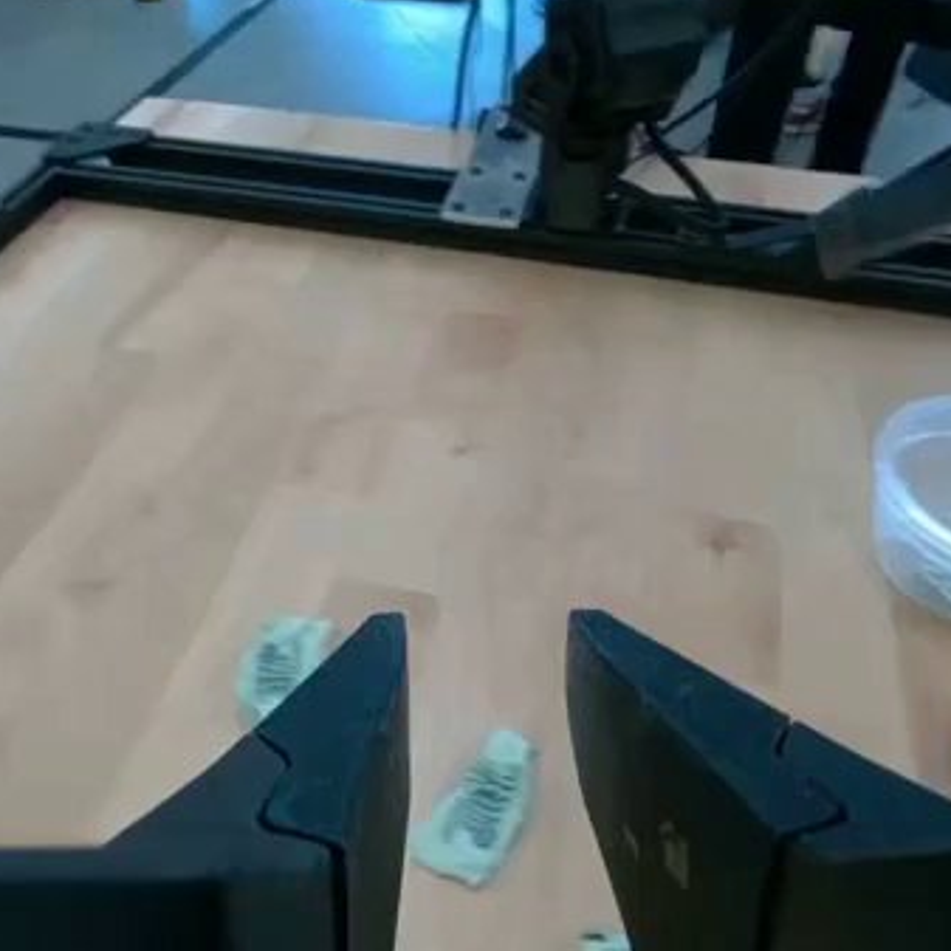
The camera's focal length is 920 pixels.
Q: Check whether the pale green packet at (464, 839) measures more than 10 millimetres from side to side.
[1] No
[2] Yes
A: 2
